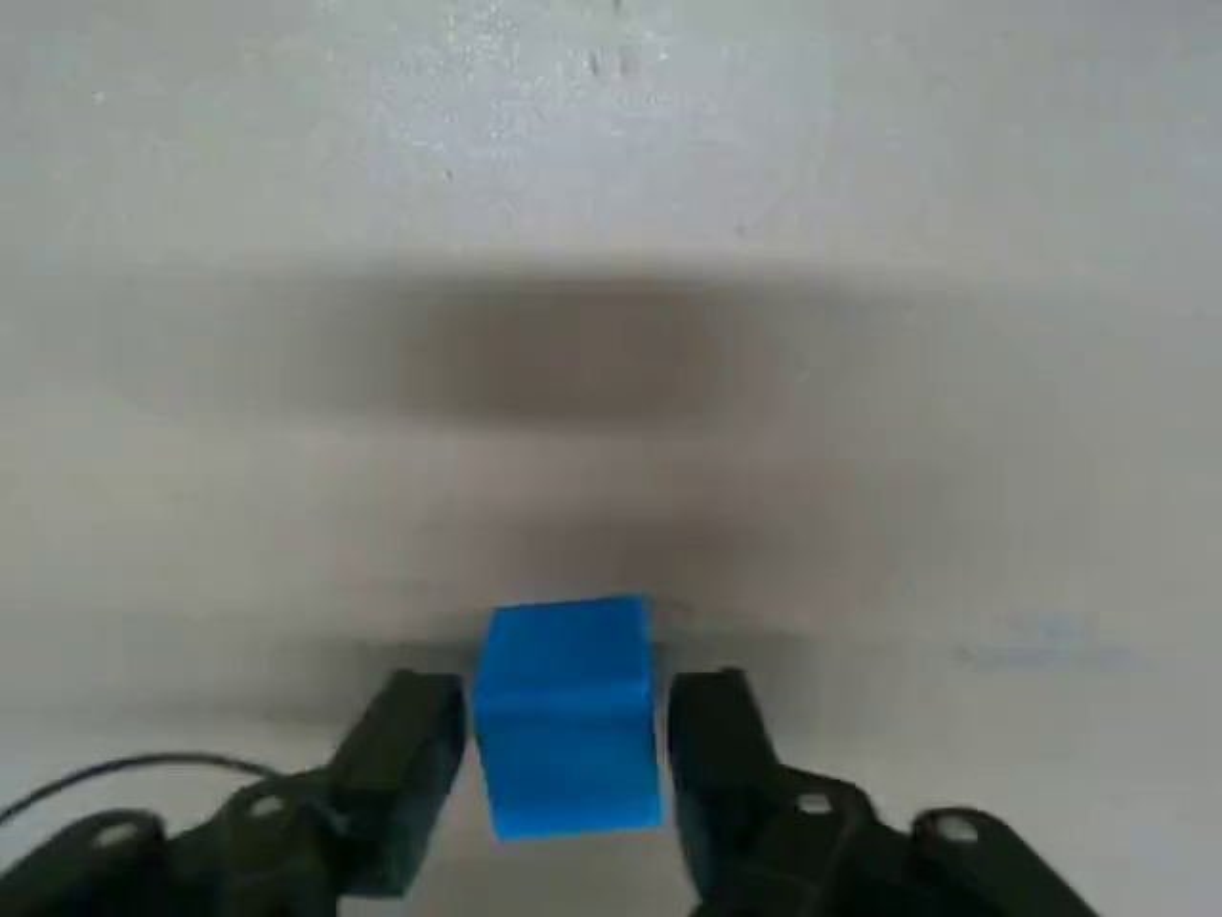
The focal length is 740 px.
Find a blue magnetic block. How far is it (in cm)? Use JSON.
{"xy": [566, 719], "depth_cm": 13.4}
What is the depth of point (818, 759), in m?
0.184
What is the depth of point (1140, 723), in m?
0.183
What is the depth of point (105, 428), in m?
0.154
